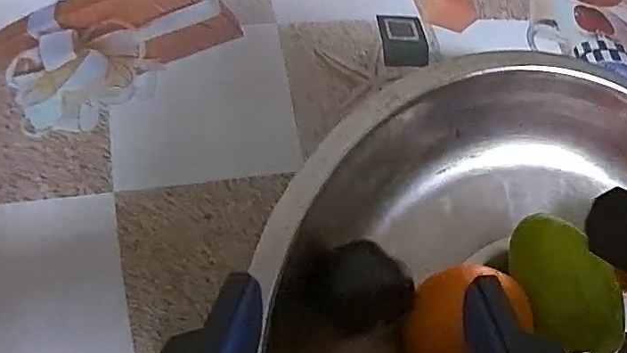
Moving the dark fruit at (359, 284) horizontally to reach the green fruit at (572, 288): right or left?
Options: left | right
right
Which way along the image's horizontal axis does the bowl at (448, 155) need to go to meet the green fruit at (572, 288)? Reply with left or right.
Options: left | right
right
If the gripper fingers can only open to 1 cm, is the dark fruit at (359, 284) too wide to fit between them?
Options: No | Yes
Yes
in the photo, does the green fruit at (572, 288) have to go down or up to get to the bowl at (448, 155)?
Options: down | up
up
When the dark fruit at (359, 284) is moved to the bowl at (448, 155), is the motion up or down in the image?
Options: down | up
up
